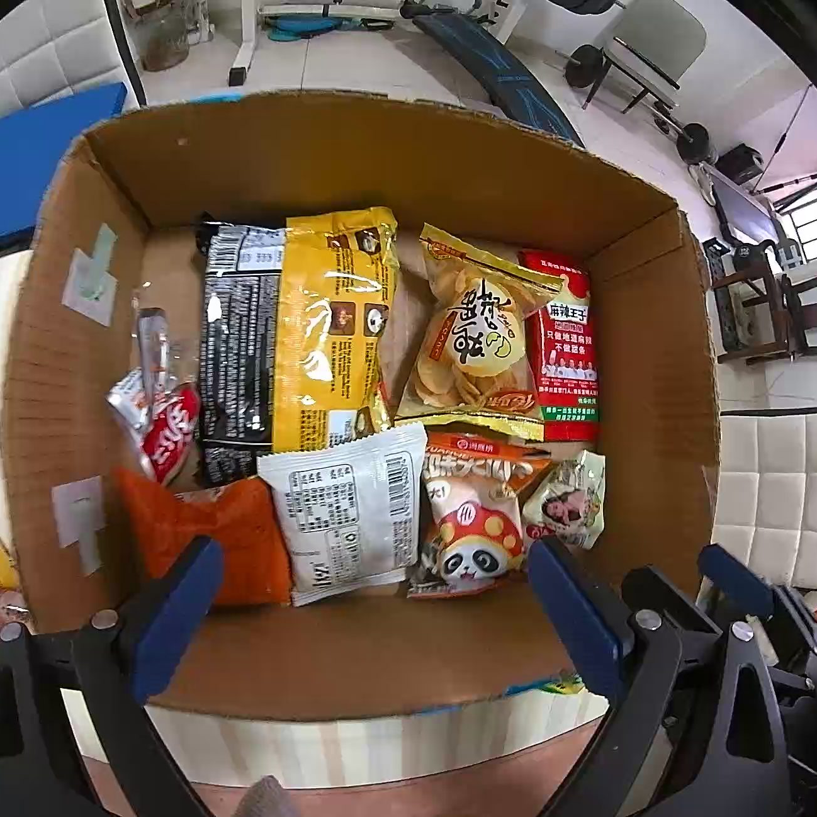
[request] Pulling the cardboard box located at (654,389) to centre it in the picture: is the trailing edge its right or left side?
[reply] right
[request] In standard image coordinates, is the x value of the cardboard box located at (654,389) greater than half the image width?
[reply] yes
